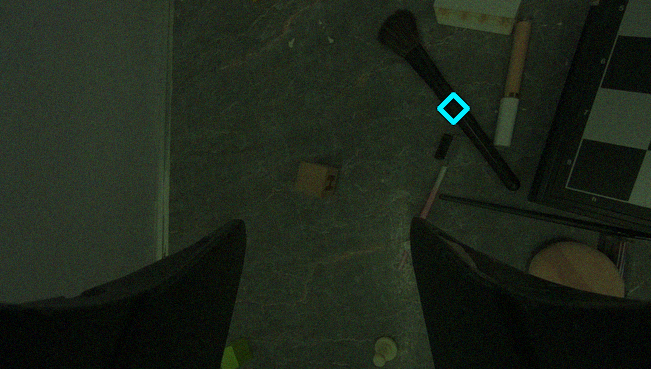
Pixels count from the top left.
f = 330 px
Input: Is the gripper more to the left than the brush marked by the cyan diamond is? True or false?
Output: True
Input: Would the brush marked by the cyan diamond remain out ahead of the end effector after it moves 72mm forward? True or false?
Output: True
